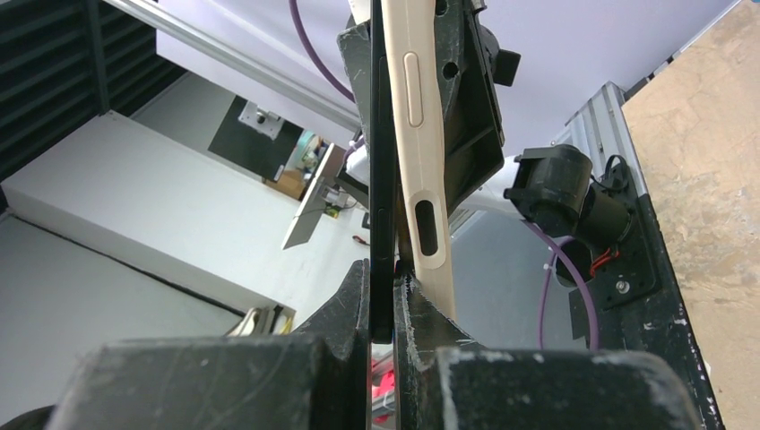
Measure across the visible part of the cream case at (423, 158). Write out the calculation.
Physical size ≈ 1.2 cm
Edge pixels: (399, 160), (443, 157)
Size in pixels = √((443 - 399)² + (160 - 157)²) = 44 px
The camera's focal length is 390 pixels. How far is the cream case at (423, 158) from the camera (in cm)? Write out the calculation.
Distance from the camera = focal length × physical size / size in pixels = 390 × 1.2 / 44 = 10.6 cm
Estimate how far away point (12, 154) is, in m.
2.309
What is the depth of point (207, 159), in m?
3.032
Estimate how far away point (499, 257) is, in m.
0.710
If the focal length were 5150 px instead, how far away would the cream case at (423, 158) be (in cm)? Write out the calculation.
Distance from the camera = focal length × physical size / size in pixels = 5150 × 1.2 / 44 = 140.5 cm
